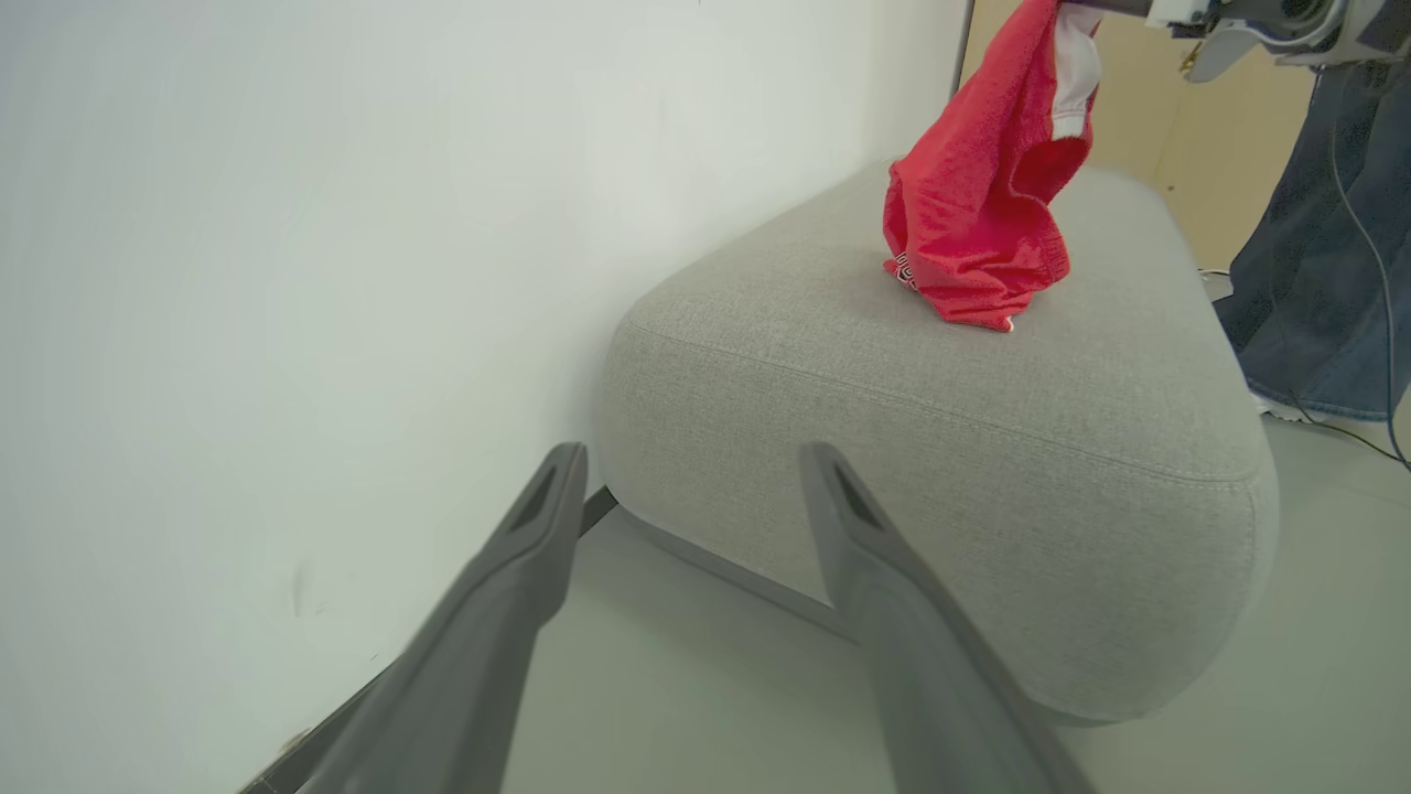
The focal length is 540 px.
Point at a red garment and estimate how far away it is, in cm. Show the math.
Location: (997, 156)
Edge pixels: (916, 145), (1072, 173)
Apparent size = √((1072 − 916)² + (173 − 145)²) = 158 px
Physical size ≈ 11.0 cm
Distance from the camera = focal length × physical size ÷ apparent size = 540 × 11.0 ÷ 158 = 37.6 cm
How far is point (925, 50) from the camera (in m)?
1.27
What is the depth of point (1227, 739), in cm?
48.0
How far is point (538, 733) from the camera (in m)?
0.50
